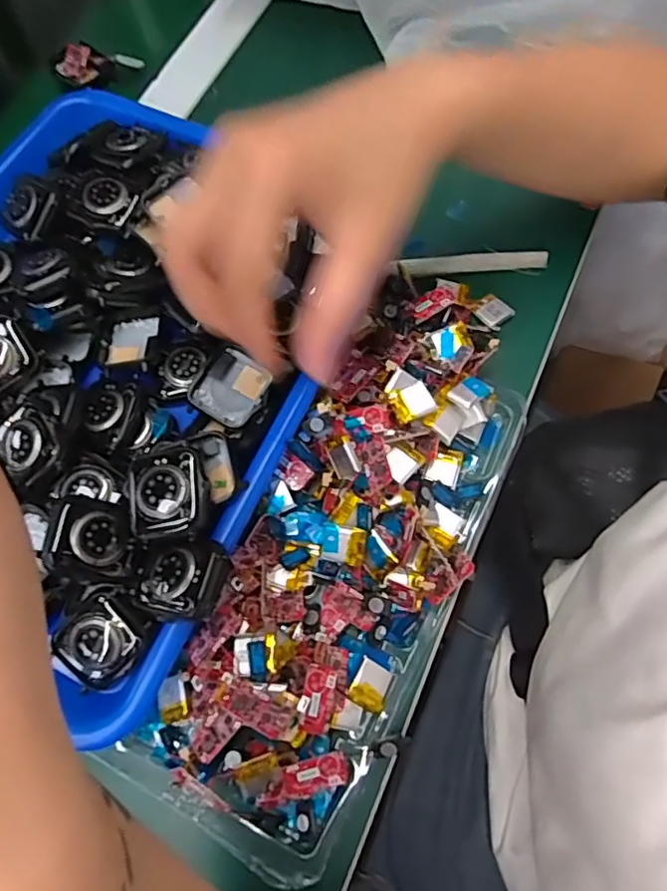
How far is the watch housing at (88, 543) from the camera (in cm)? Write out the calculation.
Edge pixels: (44, 541), (135, 541)
Physical span ≈ 4.2 cm
Apparent span = 135 − 44 = 91 px
Focal length ≈ 580 px
Depth = focal length × physical span ÷ apparent span = 580 × 4.2 ÷ 91 = 26.8 cm
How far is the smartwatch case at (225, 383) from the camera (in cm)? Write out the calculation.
Edge pixels: (252, 361), (210, 417)
Physical span ≈ 3.8 cm
Apparent span = √((252 − 210)² + (417 − 361)²) = 70 px
Depth = focal length × physical span ÷ apparent span = 580 × 3.8 ÷ 70 = 31.5 cm
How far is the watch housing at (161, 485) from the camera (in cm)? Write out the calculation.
Edge pixels: (166, 442), (166, 537)
Physical span ≈ 4.4 cm
Apparent span = 537 − 442 = 95 px
Depth = focal length × physical span ÷ apparent span = 580 × 4.4 ÷ 95 = 26.9 cm
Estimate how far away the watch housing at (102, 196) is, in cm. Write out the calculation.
Edge pixels: (66, 200), (138, 200)
Physical span ≈ 4.2 cm
Apparent span = 138 − 66 = 72 px
Depth = focal length × physical span ÷ apparent span = 580 × 4.2 ÷ 72 = 33.8 cm
